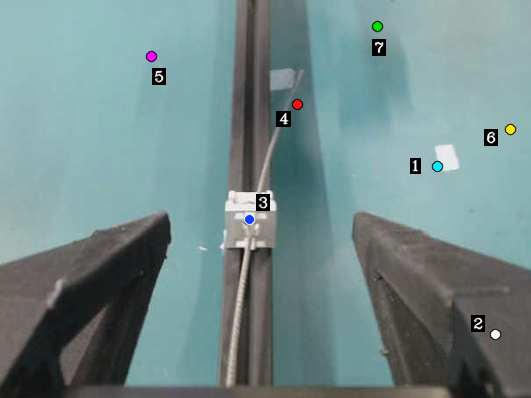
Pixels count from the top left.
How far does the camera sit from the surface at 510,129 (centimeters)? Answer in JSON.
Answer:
{"answer_cm": 32.6}
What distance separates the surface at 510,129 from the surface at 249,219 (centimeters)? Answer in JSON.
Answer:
{"answer_cm": 19.1}
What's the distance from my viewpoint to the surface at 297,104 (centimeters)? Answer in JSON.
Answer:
{"answer_cm": 33.6}
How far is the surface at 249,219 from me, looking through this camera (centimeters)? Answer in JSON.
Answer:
{"answer_cm": 21.3}
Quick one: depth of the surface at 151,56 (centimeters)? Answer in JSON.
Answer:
{"answer_cm": 36.0}
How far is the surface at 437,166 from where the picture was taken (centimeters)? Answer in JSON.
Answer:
{"answer_cm": 30.8}
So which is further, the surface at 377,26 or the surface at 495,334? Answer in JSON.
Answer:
{"answer": "surface at 377,26"}
